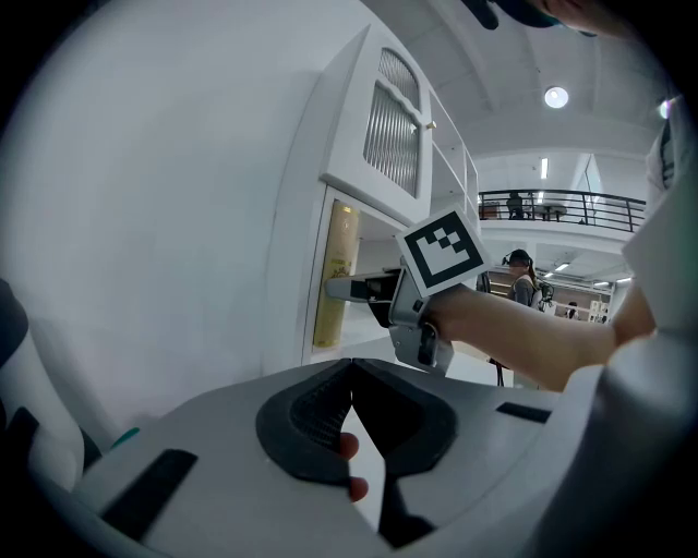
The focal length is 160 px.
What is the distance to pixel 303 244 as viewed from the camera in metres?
0.218

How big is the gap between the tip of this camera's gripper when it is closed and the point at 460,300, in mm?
106

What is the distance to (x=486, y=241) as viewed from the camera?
3798 millimetres

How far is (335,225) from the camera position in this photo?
233 mm

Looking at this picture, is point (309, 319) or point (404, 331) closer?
point (404, 331)

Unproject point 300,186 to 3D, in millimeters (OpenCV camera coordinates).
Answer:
(-86, -159, 257)

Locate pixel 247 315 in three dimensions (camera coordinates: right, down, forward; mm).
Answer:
(-256, 92, 364)

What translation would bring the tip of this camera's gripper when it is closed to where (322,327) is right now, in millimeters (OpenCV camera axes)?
(-51, 21, 132)

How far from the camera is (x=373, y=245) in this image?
50.6 centimetres

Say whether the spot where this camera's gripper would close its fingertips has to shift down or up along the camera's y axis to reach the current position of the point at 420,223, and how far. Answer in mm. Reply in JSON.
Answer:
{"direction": "up", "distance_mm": 102}

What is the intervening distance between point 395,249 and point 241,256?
39.2cm

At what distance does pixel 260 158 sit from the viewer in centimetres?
32.6

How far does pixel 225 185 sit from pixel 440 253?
443mm

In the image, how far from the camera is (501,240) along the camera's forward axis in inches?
138.68

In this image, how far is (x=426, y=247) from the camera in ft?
0.435

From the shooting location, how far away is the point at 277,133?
33.5 cm

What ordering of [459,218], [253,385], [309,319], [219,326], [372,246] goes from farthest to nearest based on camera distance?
[372,246] > [219,326] > [309,319] > [459,218] > [253,385]

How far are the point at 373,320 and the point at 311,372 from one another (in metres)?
0.356

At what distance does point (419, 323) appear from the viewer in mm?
144

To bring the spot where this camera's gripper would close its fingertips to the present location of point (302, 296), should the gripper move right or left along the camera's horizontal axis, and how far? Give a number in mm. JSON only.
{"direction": "left", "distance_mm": 74}

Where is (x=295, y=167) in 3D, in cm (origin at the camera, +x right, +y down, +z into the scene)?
(-11.7, -23.6, 30.0)

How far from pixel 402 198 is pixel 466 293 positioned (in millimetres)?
247

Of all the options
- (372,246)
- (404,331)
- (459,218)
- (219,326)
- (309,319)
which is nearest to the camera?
(459,218)

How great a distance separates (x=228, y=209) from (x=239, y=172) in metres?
0.095

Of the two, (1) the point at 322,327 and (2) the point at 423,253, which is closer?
(2) the point at 423,253

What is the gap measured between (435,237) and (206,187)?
0.455 meters

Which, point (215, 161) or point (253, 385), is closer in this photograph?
point (253, 385)
